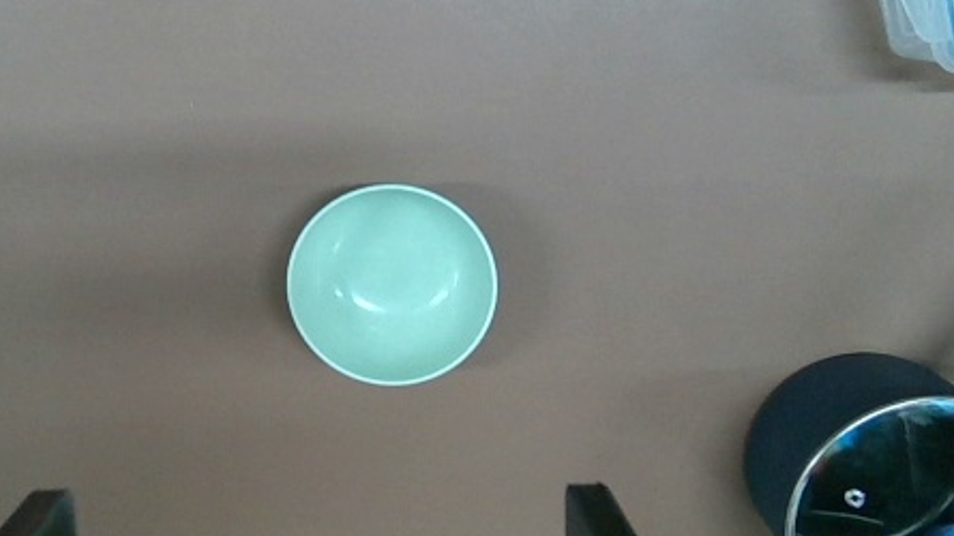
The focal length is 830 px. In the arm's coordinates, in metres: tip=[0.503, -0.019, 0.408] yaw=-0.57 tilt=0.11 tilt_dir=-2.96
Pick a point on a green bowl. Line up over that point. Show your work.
Green bowl: at (389, 271)
Where the gripper would land: (406, 164)
Offset right in the image ≈ -0.013 m
Offset up in the image ≈ -0.075 m
Image right, in the arm's axes = (cos(yaw), sin(yaw)) = (cos(-0.57), sin(-0.57)) = (0.842, -0.540)
Image up, in the arm's axes = (-sin(yaw), cos(yaw)) = (0.540, 0.842)
Move = offset right · image right + offset up · image up = -0.013 · (0.842, -0.540) + (-0.075) · (0.540, 0.842) = (-0.051, -0.056) m
Target = tip + move = (0.503, -0.019) + (-0.051, -0.056) = (0.452, -0.075) m
Length of the move = √((-0.051)² + (-0.056)²) = 0.076 m
Lined up to begin with (within 0.02 m)? 0.076 ≥ 0.02, so no
